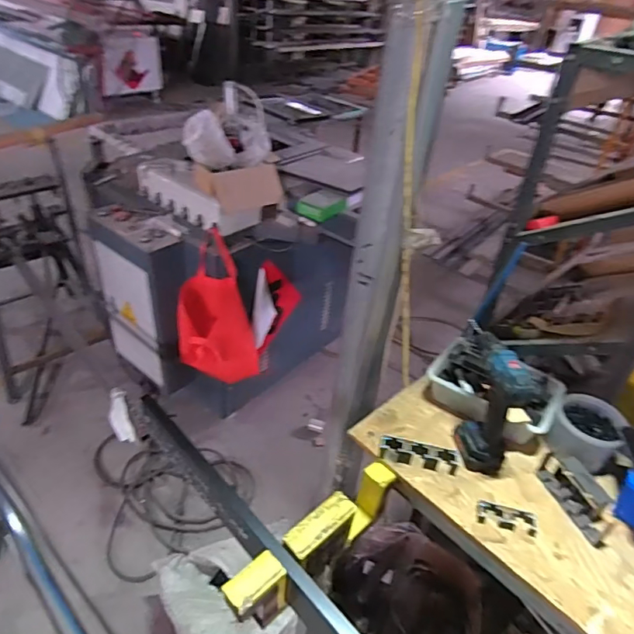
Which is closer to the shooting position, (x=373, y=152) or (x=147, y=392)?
(x=373, y=152)

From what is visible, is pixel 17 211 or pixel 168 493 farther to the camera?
pixel 17 211

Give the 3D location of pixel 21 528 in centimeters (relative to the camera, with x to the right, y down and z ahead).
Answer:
(-100.5, 72.0, 163.8)

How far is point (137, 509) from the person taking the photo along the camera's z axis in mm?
1722

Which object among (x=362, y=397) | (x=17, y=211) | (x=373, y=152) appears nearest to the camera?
(x=373, y=152)

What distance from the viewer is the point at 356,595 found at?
1.147m

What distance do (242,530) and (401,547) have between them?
2.005 feet

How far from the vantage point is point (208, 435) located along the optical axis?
2.029 m

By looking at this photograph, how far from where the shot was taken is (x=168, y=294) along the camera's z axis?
1.592 meters

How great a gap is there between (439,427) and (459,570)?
21.16 inches

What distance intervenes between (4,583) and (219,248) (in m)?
1.246

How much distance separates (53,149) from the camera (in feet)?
7.149

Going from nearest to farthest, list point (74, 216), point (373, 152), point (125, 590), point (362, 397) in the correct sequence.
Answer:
point (373, 152)
point (362, 397)
point (125, 590)
point (74, 216)

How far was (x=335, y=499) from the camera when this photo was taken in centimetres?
79.5

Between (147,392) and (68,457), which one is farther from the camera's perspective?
(147,392)

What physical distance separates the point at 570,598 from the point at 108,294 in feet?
5.373

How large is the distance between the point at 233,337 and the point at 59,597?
0.945 m

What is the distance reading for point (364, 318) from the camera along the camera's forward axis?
1032mm

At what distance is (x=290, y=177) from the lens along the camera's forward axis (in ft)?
5.260

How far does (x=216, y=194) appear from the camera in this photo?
144.8 cm

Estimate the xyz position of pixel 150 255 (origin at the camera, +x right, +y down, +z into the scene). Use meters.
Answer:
(-0.506, -0.187, 1.468)

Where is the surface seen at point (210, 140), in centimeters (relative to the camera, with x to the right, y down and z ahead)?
(-32.4, -53.9, 146.8)

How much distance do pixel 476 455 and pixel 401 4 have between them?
738 millimetres
